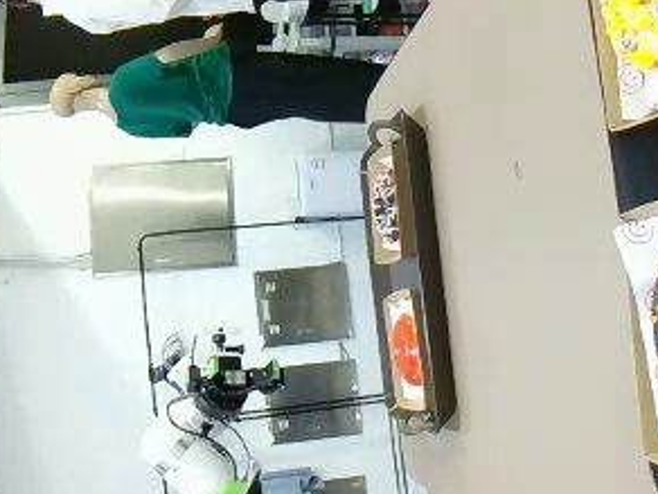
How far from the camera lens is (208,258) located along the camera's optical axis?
465.9 centimetres

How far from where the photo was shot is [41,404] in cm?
444.6

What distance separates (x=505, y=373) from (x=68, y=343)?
413.1 cm

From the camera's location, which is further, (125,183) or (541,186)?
(125,183)

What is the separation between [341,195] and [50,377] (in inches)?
78.11

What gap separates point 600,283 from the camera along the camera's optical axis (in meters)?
0.55

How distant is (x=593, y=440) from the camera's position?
57.8 centimetres

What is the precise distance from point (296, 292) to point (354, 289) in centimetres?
33.8

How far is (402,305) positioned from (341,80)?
2253mm

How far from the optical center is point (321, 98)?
3.14m

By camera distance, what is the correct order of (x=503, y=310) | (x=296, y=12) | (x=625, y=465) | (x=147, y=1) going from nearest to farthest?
1. (x=625, y=465)
2. (x=503, y=310)
3. (x=147, y=1)
4. (x=296, y=12)

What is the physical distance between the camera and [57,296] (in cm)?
454.0

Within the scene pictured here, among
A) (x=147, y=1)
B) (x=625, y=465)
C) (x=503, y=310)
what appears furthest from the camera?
(x=147, y=1)

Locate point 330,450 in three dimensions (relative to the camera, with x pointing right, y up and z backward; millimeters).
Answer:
(-12, -1152, -4584)

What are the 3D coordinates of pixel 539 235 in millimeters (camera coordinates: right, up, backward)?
(170, 10, -649)

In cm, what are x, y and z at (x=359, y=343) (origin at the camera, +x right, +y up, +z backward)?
(16.9, -55.5, -468.5)

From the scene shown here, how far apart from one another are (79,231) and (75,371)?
2.587 ft

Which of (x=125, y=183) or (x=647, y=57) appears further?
(x=125, y=183)

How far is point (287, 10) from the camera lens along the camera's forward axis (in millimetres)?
3226

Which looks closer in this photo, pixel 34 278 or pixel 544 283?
pixel 544 283

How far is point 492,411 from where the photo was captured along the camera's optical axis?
803 mm

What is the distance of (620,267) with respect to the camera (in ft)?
1.71

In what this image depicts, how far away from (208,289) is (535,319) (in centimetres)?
406.2
